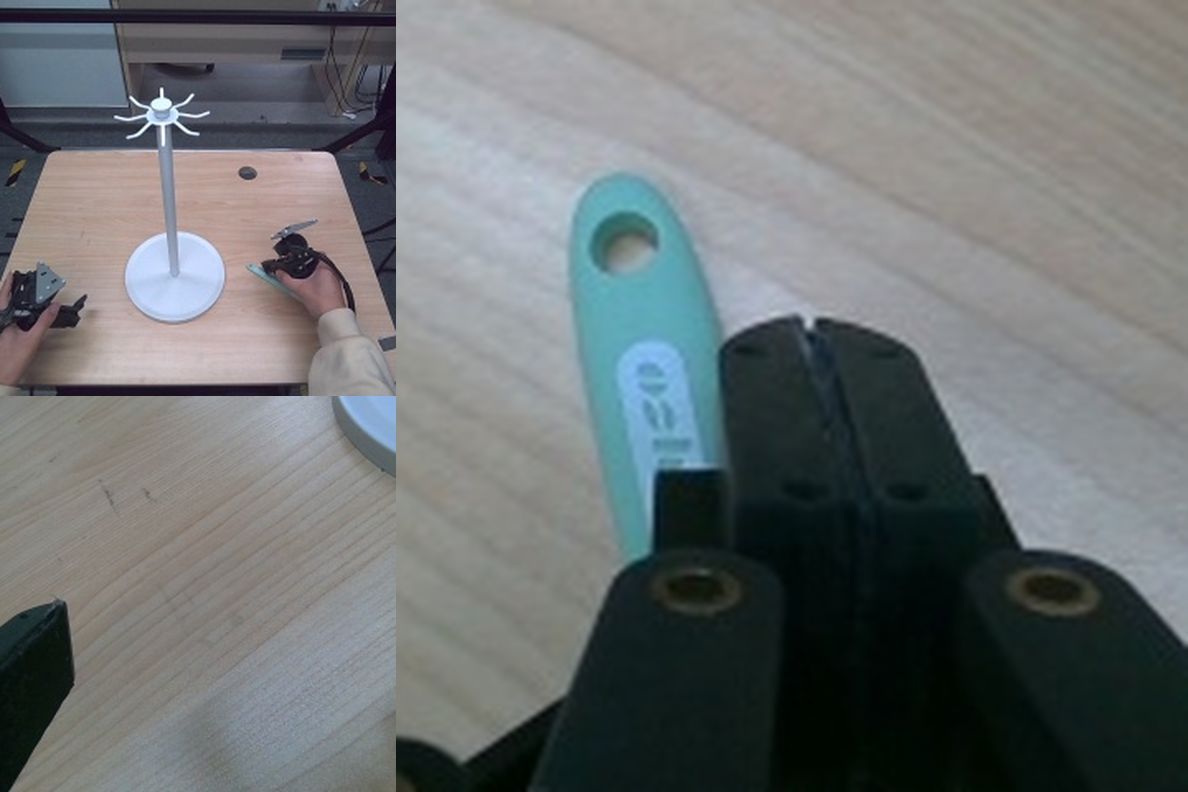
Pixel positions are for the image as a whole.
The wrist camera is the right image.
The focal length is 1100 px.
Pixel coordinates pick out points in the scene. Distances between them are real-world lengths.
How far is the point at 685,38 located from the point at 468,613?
72 mm

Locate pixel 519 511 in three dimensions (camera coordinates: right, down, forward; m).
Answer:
(-0.030, 0.013, 0.119)

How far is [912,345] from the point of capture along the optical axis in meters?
0.121

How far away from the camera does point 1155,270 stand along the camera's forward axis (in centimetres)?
12.2

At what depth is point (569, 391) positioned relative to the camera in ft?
0.402

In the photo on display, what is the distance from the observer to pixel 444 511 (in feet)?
0.393

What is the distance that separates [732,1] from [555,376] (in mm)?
51

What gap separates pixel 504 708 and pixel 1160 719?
2.92 inches

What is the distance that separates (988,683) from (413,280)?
3.42 inches

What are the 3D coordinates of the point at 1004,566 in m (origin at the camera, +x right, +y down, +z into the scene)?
(0.014, 0.011, 0.076)

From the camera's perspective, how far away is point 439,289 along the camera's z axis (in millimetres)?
126

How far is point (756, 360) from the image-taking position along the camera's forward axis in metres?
0.094

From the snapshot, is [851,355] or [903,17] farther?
[903,17]

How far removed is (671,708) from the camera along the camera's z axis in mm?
61

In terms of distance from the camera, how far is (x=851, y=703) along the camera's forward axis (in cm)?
7.9

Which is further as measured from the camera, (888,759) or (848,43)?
(848,43)

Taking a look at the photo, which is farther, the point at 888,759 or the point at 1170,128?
the point at 1170,128
